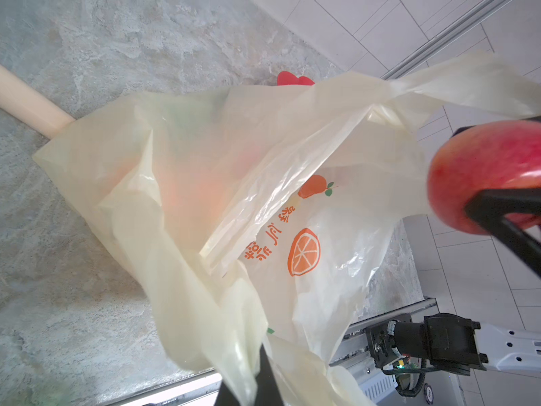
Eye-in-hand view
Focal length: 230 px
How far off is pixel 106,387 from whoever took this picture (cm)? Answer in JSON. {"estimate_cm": 19.6}
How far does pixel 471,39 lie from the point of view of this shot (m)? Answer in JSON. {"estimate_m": 0.801}
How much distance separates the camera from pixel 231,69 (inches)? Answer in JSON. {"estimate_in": 16.6}
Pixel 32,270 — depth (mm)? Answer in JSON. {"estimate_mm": 183}
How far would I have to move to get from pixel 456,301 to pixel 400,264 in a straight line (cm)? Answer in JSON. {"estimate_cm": 21.3}
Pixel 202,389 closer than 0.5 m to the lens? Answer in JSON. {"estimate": true}
